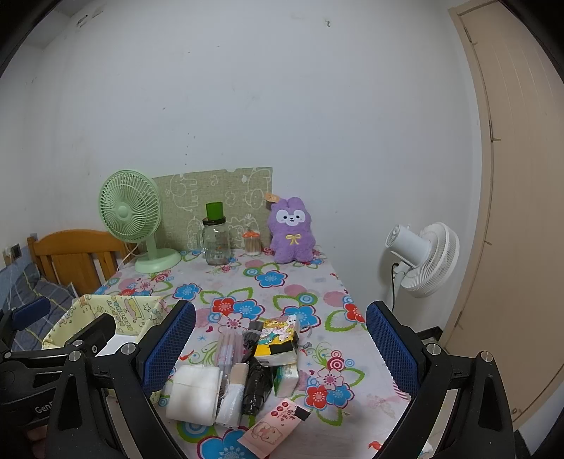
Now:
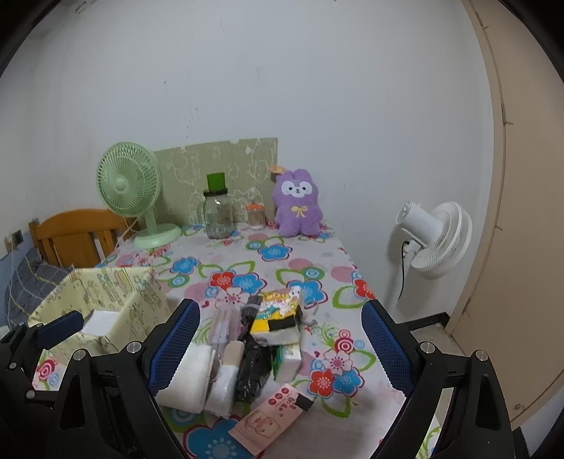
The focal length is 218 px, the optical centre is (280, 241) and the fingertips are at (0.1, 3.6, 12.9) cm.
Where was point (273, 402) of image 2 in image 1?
[275, 414]
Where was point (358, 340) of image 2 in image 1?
[349, 359]
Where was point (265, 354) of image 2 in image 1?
[267, 373]
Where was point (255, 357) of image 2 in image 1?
[258, 376]
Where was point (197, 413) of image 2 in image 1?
[208, 425]
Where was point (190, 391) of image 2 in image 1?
[202, 406]
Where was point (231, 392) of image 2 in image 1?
[238, 406]
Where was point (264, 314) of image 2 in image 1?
[266, 340]
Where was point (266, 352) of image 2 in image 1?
[268, 371]
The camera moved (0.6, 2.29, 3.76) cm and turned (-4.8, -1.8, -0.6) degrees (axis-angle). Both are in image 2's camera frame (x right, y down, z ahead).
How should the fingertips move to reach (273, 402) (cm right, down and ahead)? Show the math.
Same point in image 1: (275, 414)
Lens distortion: too large to triangulate
Depth: about 18.7 cm
Right of the camera: about -0.7 cm
Down from the camera: about 17.2 cm
Offset = (right, down, depth) - fingertips = (-0.7, 17.2, 18.7) - (0.1, 3.6, 12.9) = (-0.8, 13.6, 5.8) cm
Would closing now pinch that exact spot? no
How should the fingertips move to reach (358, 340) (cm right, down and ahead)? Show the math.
Same point in image 1: (349, 359)
Lens distortion: too large to triangulate
Depth: about 27.1 cm
Right of the camera: about 11.1 cm
Down from the camera: about 13.8 cm
Offset = (right, down, depth) - fingertips = (11.1, 13.8, 27.1) - (0.1, 3.6, 12.9) = (11.0, 10.2, 14.2) cm
Would closing now pinch that exact spot? no
